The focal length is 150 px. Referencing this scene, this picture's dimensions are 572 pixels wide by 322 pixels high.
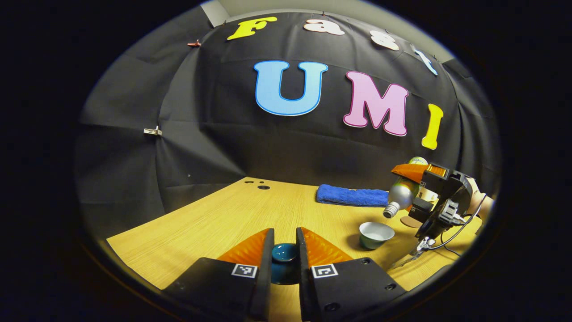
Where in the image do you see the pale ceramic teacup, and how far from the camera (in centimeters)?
(376, 234), 23.9 centimeters

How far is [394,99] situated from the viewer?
1.722 feet

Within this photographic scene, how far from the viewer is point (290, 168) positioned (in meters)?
0.726

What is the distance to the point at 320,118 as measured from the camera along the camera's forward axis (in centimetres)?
61.7

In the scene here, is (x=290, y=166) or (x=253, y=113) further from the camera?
(x=290, y=166)

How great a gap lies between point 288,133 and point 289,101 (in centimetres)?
16.8

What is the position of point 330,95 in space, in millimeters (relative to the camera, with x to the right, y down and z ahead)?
(192, -358, 578)

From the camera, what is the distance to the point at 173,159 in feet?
1.673

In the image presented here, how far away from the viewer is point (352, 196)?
551 millimetres

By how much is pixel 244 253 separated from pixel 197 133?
27.86 inches

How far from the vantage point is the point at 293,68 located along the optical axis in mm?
541

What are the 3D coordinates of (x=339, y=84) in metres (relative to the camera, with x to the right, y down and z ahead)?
(0.239, -0.429, 0.554)

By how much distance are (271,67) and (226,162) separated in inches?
23.45

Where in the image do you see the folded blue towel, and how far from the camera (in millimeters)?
(352,196), 545 millimeters

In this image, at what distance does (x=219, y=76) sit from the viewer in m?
0.541

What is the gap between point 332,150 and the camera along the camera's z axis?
0.663 meters

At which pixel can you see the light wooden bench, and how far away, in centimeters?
(232, 218), 31.7 centimeters

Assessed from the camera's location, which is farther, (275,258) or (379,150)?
(379,150)

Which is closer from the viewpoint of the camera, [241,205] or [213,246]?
[213,246]

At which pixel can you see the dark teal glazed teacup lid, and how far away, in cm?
[284, 256], 9.3 cm

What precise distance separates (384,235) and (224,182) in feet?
2.496
